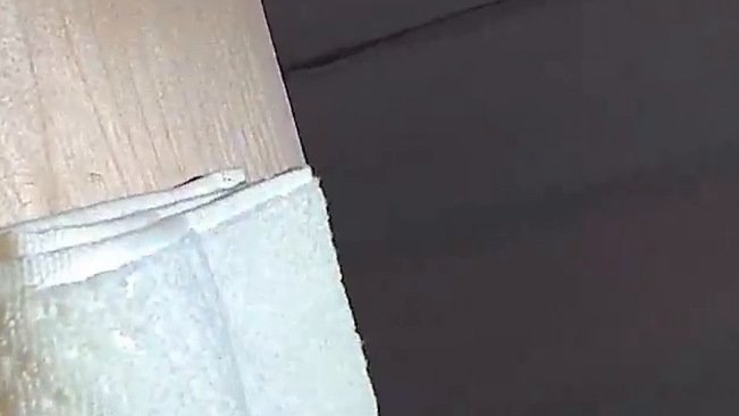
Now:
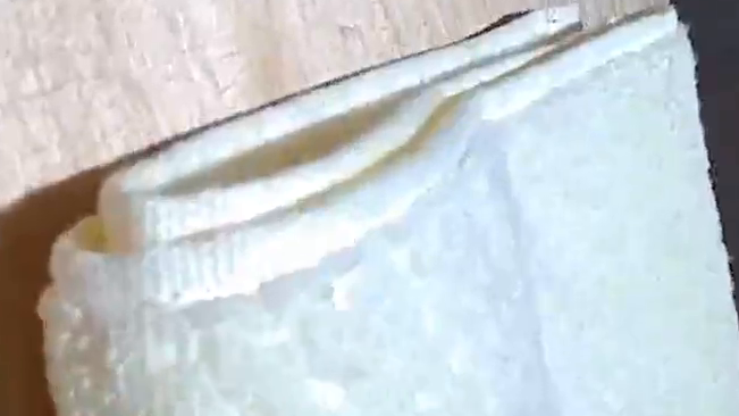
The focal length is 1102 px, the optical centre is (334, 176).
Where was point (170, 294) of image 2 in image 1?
[39, 280]
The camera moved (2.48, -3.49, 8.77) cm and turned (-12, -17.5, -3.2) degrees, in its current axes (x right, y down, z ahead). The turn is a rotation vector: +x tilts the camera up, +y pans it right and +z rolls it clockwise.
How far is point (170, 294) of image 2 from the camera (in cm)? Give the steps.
Same point in image 1: (39, 280)
Lens distortion: small
With the camera's turn undone = (39, 280) rotated by (12, 17.5, 3.2) degrees = (384, 40)
Parallax in y = 40 − 294 = -254 px
Pixels from centre = 40 − 176 = -136 px
Depth = (focal length × move down − pixels from centre × move ahead) ÷ parallax = (1102 × (-3.49) − (-136) × 8.77) ÷ (-254) = (-3845.98 − (-1192.72)) ÷ (-254) = -2653.26 ÷ (-254) = 10.4 cm
